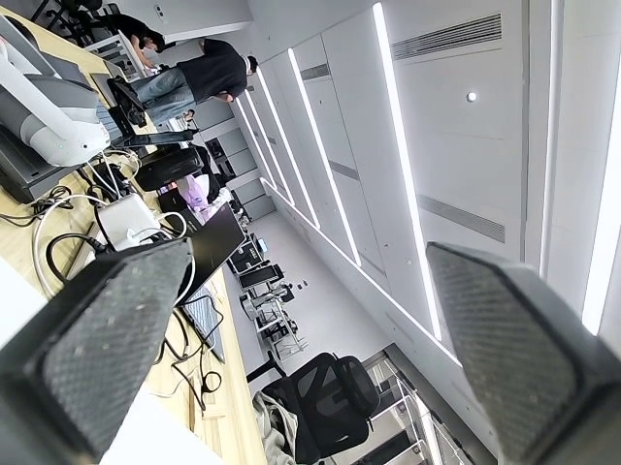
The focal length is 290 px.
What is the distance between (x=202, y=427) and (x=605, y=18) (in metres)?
2.151

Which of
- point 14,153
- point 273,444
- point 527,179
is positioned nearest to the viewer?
point 14,153

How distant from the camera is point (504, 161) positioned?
2.045 metres

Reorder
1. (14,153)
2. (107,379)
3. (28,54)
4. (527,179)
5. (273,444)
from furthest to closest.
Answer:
(527,179) > (273,444) > (28,54) > (14,153) > (107,379)

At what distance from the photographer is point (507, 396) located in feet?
0.211

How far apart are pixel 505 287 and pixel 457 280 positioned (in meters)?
0.016

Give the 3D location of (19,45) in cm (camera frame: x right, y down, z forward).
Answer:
(-45.1, -30.5, 44.0)

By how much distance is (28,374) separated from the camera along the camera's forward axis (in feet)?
0.144

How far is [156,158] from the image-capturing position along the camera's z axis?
98.0cm

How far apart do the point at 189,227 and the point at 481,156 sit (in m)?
2.122

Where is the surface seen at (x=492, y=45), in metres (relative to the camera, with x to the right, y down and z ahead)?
(1.132, -1.199, 1.802)

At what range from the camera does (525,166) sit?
192.4 cm

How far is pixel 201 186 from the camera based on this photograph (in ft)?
3.597

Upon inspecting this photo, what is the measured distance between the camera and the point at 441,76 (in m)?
2.234

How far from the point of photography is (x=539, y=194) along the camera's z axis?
6.187 ft

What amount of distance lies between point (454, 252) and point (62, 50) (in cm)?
119.2

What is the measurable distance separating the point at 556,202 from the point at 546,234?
0.247m

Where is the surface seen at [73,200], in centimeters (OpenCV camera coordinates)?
(-39.6, -6.7, 49.5)

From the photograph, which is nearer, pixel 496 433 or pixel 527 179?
pixel 496 433

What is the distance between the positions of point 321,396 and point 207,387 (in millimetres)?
1245

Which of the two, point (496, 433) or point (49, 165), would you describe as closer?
point (496, 433)

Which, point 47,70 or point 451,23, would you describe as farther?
point 451,23

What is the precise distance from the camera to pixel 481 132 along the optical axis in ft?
6.916
